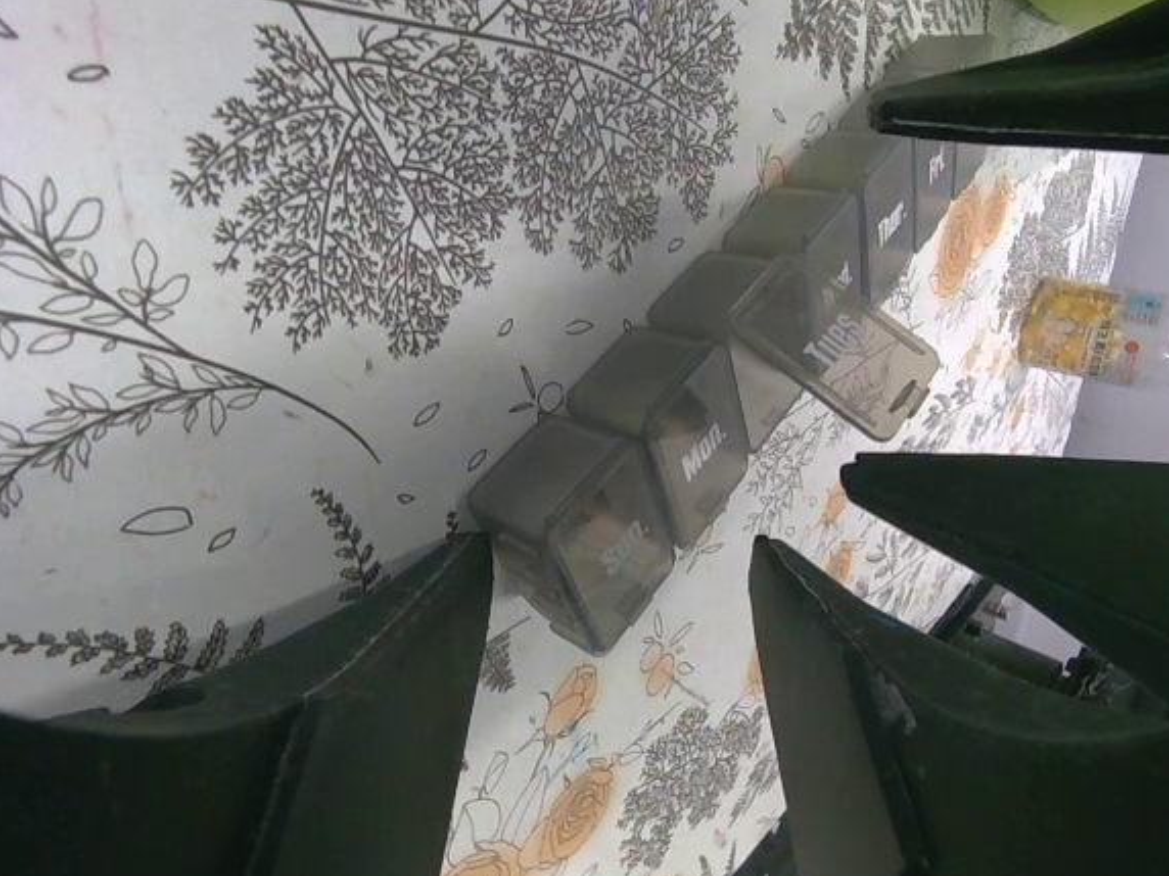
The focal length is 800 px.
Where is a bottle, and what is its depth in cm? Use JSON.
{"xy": [1133, 337], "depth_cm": 40.7}
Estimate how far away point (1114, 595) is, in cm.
13.5
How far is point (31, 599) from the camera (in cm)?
9.5
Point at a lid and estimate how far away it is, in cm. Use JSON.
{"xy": [828, 337], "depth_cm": 16.7}
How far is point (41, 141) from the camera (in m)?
0.084
